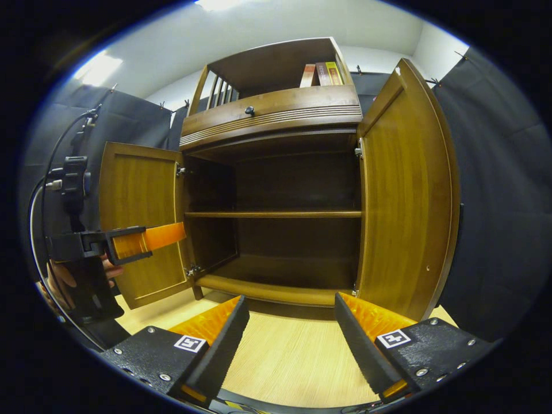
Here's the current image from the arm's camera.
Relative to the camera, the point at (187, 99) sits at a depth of 130 cm.
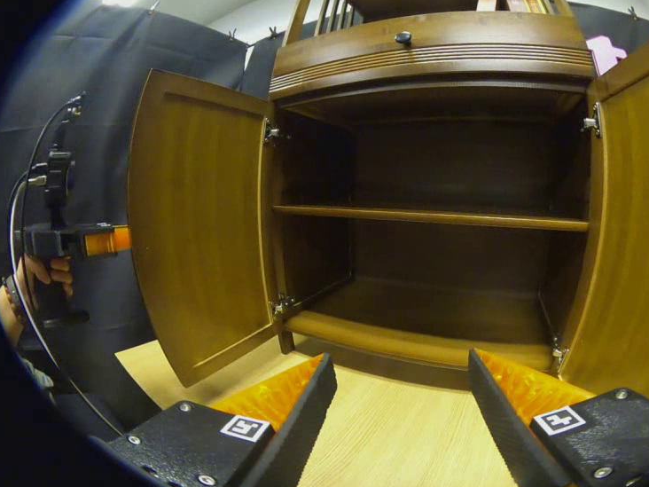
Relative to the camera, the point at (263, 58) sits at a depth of 123 cm.
